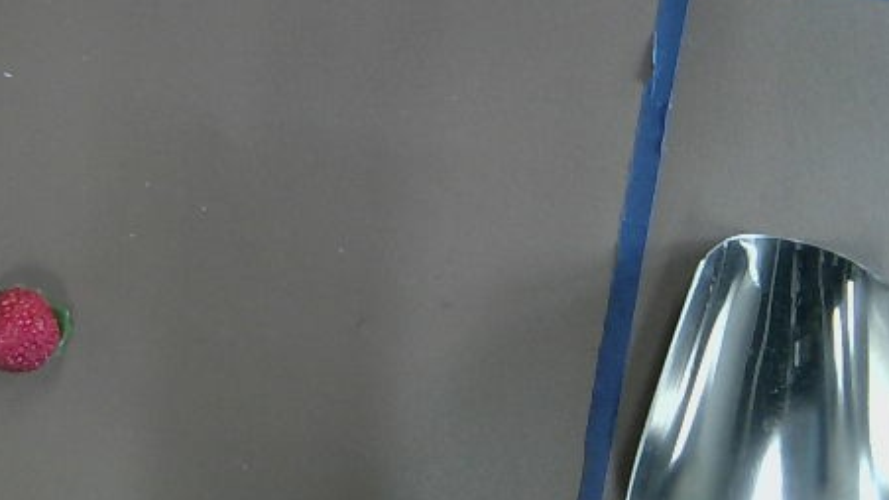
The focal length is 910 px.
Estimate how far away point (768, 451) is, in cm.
30.8
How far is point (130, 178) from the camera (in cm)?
34.3
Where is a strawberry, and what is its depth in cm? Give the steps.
Pixel: (18, 331)
Edges: (18, 288), (18, 371)
Size in pixels = 371 - 288 = 83 px
Actual size ≈ 3.0 cm
Distance = focal length · actual size / size in pixels = 910 · 3.0 / 83 = 32.9 cm
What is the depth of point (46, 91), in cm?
34.5
